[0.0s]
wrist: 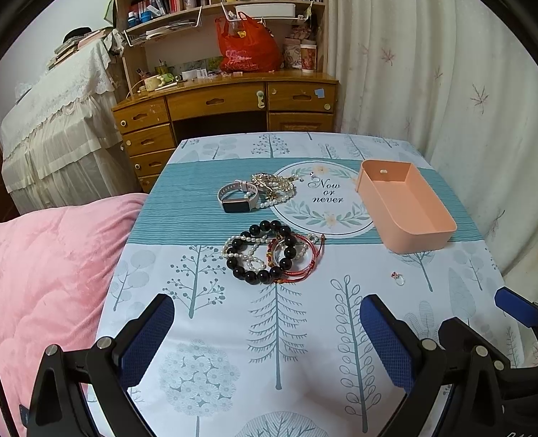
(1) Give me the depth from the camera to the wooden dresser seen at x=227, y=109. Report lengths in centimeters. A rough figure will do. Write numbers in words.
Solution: ninety-seven centimetres
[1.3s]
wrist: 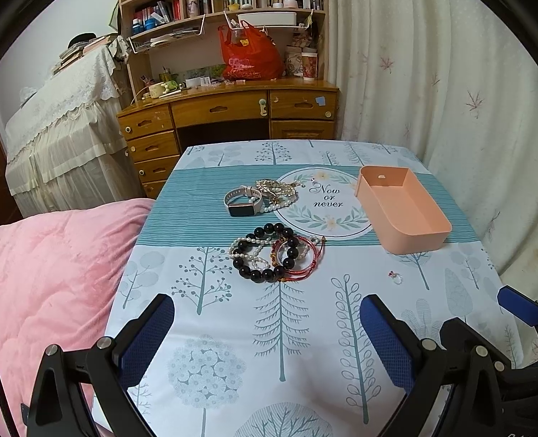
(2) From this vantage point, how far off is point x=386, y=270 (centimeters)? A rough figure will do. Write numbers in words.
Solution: twenty-seven centimetres
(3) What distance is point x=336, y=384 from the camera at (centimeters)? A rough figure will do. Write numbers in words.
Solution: seventeen centimetres
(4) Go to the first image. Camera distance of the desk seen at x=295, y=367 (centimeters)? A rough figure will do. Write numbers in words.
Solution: eighteen centimetres
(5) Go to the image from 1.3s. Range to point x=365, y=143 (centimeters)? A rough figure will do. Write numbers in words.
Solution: fifty-seven centimetres
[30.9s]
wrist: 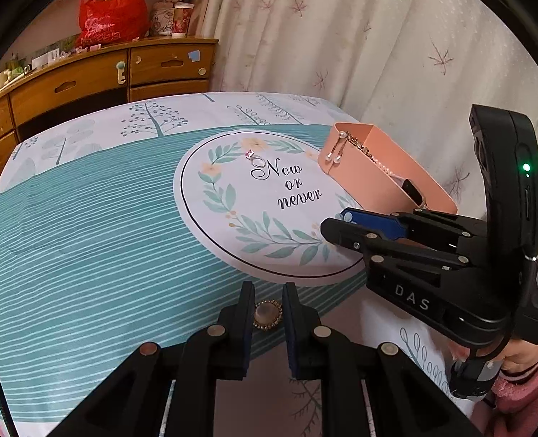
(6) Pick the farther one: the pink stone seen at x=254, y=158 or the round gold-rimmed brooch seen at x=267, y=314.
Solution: the pink stone
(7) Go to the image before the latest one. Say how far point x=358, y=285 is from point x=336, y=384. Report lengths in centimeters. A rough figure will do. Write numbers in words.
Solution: thirteen centimetres
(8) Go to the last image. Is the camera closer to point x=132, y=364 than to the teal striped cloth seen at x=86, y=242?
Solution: yes
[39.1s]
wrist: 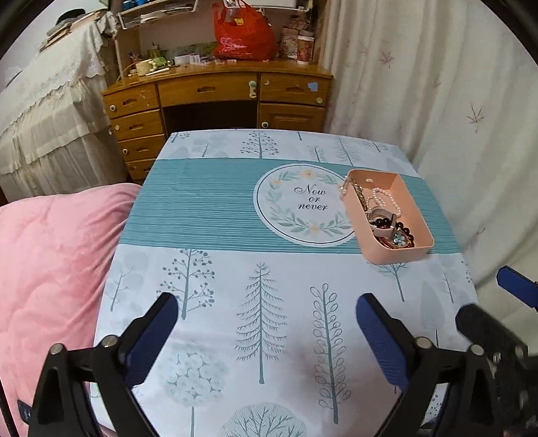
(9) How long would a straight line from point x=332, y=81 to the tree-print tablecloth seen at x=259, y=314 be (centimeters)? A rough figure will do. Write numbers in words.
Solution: one hundred five centimetres
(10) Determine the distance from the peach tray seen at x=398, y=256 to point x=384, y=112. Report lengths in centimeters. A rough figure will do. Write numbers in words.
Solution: fifty-nine centimetres
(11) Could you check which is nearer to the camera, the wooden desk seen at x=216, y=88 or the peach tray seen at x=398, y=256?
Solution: the peach tray
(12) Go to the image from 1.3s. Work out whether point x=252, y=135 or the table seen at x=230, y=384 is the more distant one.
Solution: point x=252, y=135
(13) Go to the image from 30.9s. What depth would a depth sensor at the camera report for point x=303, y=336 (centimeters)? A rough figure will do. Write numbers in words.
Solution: seven centimetres
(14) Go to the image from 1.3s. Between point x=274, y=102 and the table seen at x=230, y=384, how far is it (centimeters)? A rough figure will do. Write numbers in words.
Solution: one hundred eight centimetres
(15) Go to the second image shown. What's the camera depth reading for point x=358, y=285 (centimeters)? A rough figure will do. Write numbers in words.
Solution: twenty-six centimetres
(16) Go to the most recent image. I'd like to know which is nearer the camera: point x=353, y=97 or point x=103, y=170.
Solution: point x=353, y=97
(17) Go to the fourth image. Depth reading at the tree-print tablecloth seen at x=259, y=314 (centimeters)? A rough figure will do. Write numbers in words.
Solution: twenty-six centimetres
